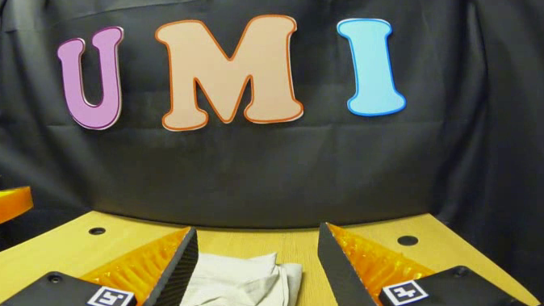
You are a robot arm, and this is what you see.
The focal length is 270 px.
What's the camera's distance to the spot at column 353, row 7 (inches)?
22
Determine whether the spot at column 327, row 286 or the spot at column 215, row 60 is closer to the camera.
spot at column 327, row 286
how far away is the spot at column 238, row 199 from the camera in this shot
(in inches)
27
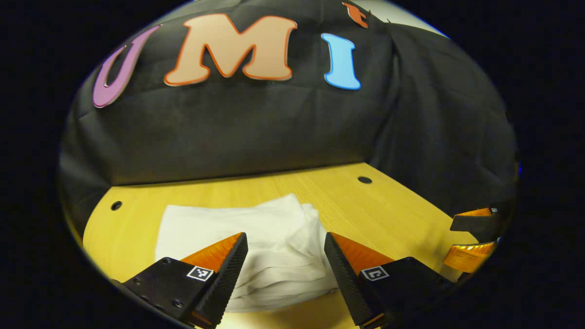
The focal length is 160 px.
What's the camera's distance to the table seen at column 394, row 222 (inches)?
12
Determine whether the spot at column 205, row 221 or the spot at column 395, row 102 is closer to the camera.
spot at column 205, row 221
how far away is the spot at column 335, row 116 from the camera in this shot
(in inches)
19
